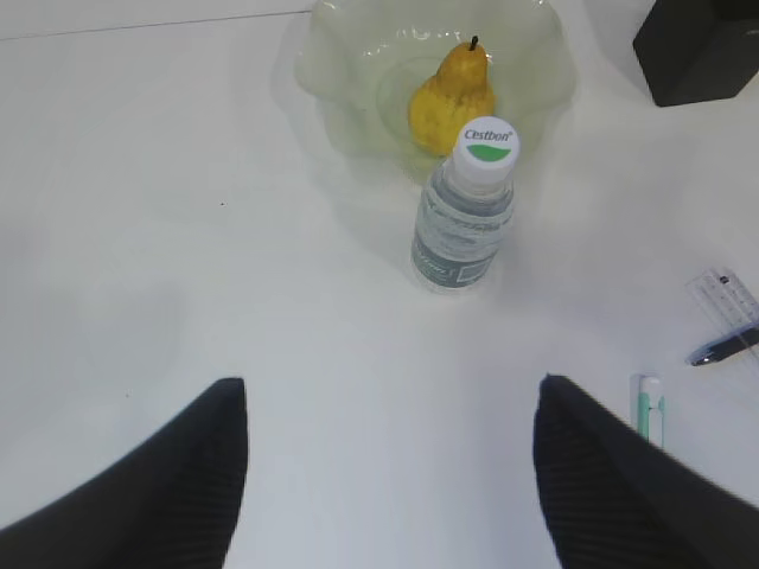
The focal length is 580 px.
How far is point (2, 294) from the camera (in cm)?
44.9
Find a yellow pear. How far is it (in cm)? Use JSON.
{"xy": [457, 95], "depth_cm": 43.1}
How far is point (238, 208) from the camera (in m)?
0.474
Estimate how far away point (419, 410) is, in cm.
41.7
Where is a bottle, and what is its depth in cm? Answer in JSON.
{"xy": [467, 195], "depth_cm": 31.2}
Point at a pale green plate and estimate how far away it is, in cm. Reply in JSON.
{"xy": [368, 53], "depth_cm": 51.5}
